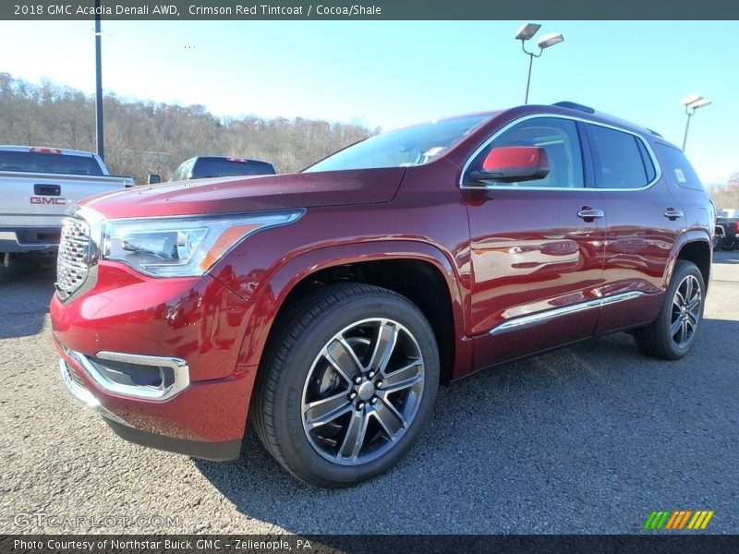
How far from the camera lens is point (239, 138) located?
44.9 meters

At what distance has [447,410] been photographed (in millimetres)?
2793

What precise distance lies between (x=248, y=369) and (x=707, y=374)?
12.4 ft

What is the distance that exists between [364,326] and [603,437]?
5.19 ft

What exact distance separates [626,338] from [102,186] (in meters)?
6.78

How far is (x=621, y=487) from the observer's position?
2.06 meters

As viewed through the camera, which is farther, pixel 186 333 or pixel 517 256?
pixel 517 256

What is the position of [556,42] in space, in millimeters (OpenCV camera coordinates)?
(4097, -5149, 9594)

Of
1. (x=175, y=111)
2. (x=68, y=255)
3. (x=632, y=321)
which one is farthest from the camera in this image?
(x=175, y=111)

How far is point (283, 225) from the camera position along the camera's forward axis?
68.0 inches

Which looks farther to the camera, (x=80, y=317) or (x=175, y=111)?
(x=175, y=111)

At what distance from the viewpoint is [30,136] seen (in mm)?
44344

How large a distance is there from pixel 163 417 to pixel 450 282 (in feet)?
4.55

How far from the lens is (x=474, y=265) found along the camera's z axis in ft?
7.37

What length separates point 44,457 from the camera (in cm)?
215

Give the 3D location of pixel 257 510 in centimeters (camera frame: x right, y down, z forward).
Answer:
(-48, 99, 186)

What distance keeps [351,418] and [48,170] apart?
26.1 feet

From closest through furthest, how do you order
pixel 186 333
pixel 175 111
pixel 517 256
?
1. pixel 186 333
2. pixel 517 256
3. pixel 175 111

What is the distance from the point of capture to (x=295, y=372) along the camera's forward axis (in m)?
1.77

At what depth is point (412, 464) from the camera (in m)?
2.21

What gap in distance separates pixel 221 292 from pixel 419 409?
115cm

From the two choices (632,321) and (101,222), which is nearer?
(101,222)

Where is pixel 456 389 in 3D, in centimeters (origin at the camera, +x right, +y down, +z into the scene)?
(62, 80, 311)
